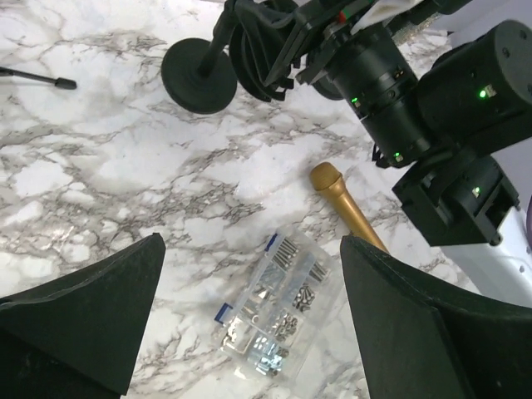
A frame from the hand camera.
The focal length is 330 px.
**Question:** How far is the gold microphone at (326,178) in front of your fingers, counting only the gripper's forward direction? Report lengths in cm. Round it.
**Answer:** 28cm

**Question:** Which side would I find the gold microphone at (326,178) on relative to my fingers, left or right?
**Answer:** right

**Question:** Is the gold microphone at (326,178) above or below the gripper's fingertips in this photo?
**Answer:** above

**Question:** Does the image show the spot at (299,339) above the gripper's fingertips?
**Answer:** no

